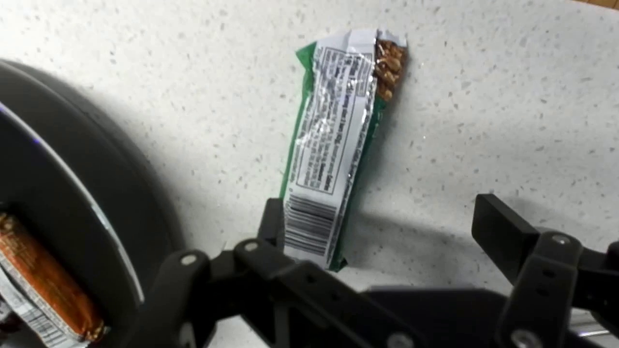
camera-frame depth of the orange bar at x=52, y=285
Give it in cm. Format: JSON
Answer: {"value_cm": 24.6}
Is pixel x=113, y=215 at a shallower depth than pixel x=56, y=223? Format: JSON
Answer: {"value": true}
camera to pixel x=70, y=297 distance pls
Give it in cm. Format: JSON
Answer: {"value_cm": 25.1}
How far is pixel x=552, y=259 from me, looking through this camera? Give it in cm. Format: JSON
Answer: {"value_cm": 9.5}
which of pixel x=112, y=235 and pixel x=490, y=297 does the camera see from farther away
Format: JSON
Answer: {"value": "pixel x=112, y=235"}
